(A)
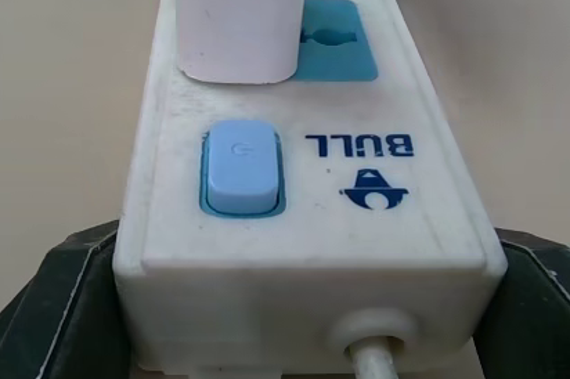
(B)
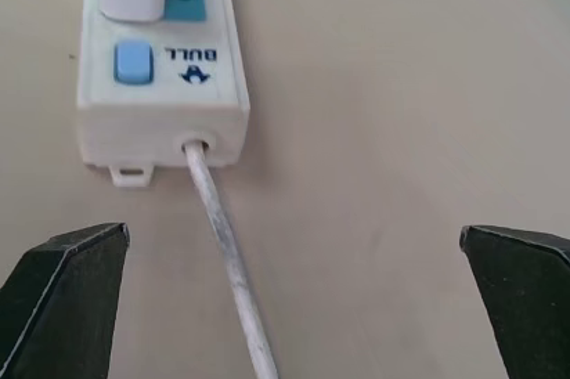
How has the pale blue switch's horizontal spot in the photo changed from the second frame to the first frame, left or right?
right

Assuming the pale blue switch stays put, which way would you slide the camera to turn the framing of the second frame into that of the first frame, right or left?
left

